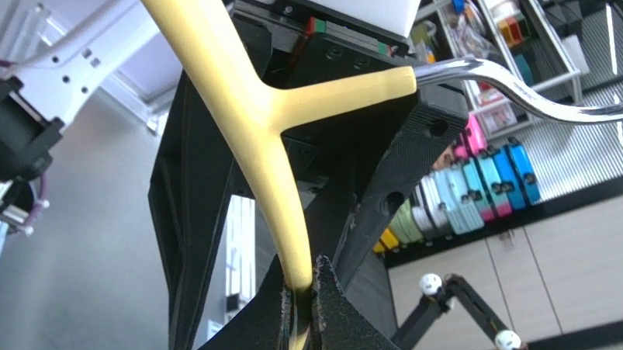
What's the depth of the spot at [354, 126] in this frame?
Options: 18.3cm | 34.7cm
18.3cm
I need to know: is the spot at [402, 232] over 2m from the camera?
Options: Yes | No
Yes
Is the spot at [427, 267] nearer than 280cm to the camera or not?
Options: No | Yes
No
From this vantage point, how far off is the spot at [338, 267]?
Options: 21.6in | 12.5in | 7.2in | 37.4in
7.2in
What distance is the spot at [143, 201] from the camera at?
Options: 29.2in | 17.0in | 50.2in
29.2in
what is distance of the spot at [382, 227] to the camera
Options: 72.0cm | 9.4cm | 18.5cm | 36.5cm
18.5cm
